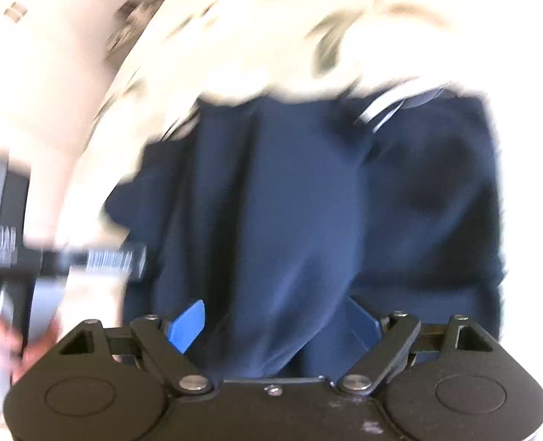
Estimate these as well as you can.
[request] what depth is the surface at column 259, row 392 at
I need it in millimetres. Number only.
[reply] 52
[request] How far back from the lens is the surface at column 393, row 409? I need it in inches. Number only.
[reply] 1.7
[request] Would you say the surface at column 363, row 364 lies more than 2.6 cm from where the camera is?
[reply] Yes.
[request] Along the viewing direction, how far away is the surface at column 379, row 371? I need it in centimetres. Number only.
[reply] 5.8
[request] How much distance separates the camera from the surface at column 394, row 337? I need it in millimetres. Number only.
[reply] 74
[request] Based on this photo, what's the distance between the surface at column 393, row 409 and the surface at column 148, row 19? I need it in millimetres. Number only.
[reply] 1536
